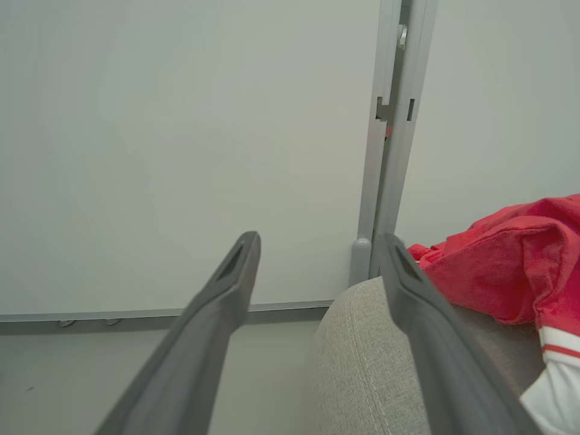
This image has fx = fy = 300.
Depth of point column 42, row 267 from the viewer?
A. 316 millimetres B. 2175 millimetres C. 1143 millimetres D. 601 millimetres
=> D
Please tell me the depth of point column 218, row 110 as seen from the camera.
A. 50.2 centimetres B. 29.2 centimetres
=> A
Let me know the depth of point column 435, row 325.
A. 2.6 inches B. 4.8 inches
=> A
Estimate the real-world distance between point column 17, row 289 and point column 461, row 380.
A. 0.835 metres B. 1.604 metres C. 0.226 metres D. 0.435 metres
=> A
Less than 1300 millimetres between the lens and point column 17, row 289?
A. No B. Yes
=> B
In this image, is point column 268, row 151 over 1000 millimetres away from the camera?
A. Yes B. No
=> B
